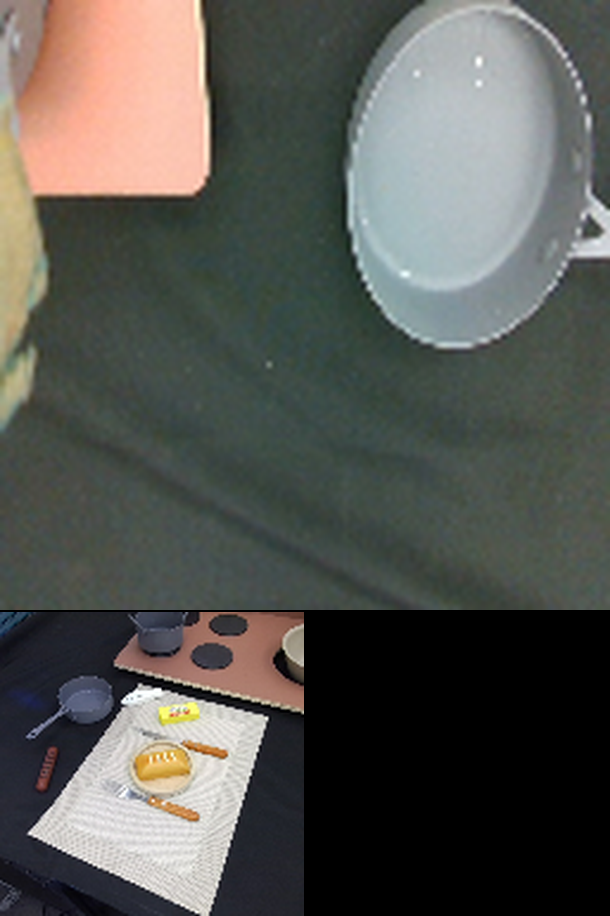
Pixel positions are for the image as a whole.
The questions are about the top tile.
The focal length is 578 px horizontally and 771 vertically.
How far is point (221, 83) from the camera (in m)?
0.290
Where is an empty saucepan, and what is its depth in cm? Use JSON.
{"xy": [464, 169], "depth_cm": 30.4}
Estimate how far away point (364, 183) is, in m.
0.302
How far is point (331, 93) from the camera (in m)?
0.292
